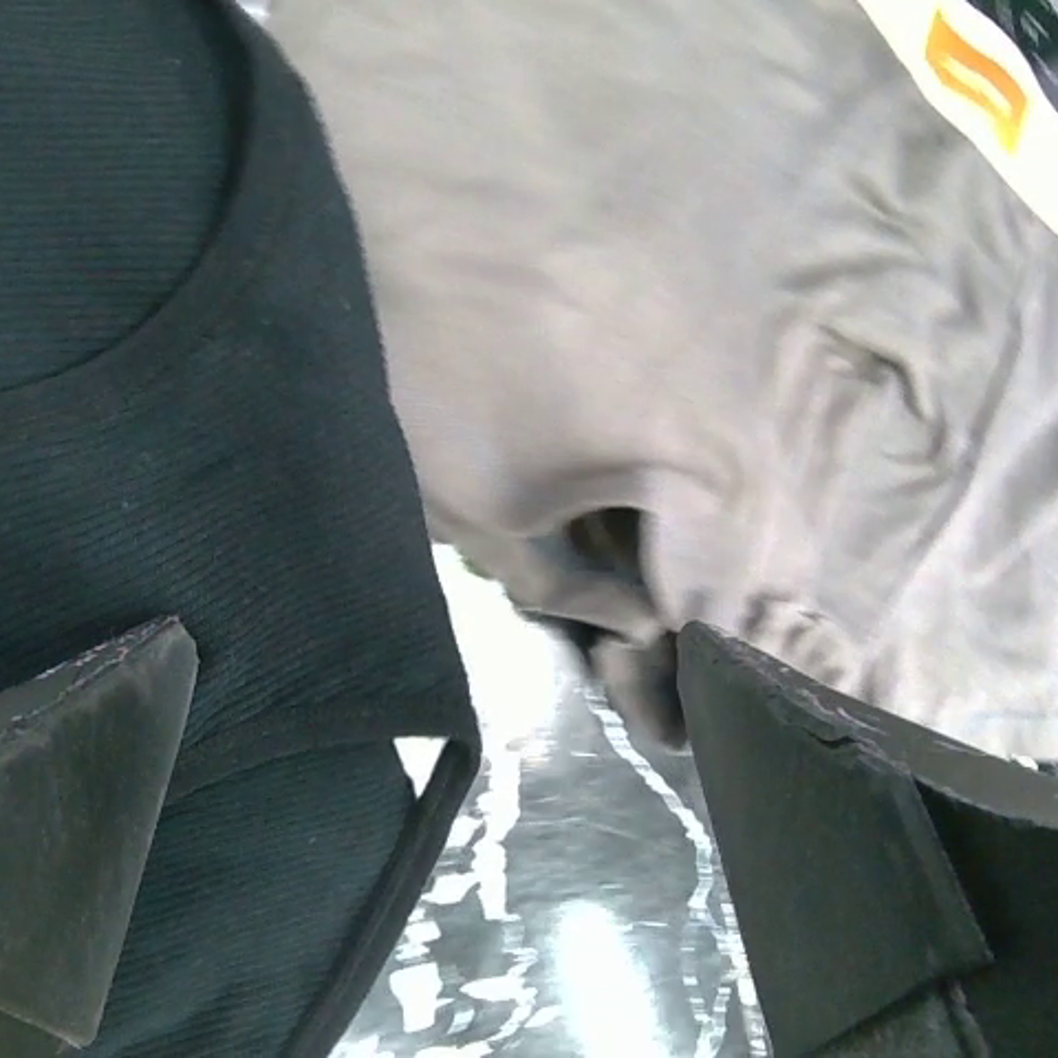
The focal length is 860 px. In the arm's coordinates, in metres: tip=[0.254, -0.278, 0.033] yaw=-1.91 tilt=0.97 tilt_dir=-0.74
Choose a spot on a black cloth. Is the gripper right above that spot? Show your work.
Black cloth: pixel (65, 395)
Going straight down, the gripper lands at: (389, 638)
Offset right in the image ≈ -0.057 m
Offset up in the image ≈ 0.040 m
Image right, in the arm's axes = (cos(yaw), sin(yaw)) = (cos(-1.91), sin(-1.91)) = (-0.333, -0.943)
Image up, in the arm's axes = (-sin(yaw), cos(yaw)) = (0.943, -0.333)
Move = offset right * image right + offset up * image up = -0.057 * (-0.333, -0.943) + 0.040 * (0.943, -0.333) = (0.057, 0.040) m
New position = tip + move = (0.254, -0.278) + (0.057, 0.040) = (0.311, -0.238) m
Length of the move = sqrt(0.057^2 + 0.040^2) = 0.070 m
Lined up (within 0.02 m)? 0.070 >= 0.02, so no
